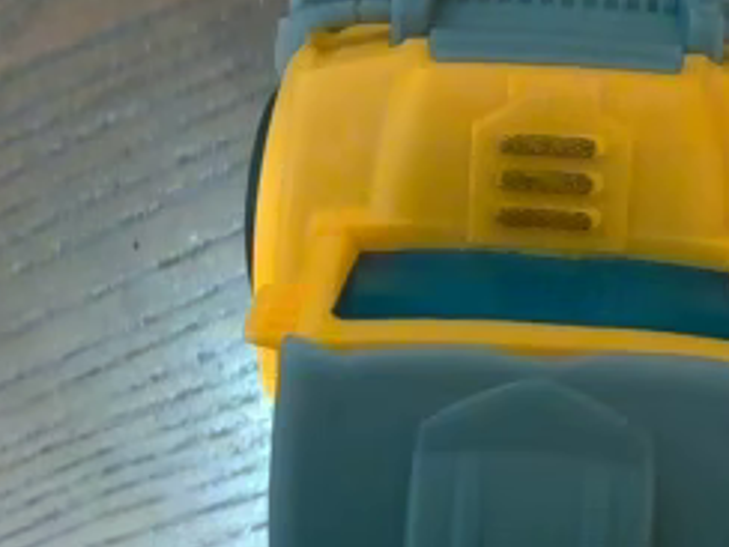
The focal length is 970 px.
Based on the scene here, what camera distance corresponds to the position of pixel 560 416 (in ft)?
0.234

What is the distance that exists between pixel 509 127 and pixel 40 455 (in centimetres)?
10.6

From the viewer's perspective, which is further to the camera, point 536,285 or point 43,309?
point 43,309

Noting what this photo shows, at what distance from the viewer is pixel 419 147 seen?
8.5 centimetres

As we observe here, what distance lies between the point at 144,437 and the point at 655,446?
0.330 feet

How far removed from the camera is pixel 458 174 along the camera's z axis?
0.084m

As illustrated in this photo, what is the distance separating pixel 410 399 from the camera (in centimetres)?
7.5

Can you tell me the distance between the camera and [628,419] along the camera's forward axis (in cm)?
7.2

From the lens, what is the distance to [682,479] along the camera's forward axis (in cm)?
7.1

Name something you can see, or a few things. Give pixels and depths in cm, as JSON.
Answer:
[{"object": "truck", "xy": [539, 327], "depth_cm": 7.5}]

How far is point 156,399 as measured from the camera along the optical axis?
0.496ft

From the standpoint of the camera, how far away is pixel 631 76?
0.270 ft

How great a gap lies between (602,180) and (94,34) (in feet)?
0.251

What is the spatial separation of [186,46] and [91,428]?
0.202 ft

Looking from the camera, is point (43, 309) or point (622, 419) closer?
point (622, 419)

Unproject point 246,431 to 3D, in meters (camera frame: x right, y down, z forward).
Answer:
(-0.017, 0.024, 0.151)

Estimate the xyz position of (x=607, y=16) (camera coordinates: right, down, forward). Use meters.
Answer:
(0.022, -0.023, 0.086)

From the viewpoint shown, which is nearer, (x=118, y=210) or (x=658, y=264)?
(x=658, y=264)
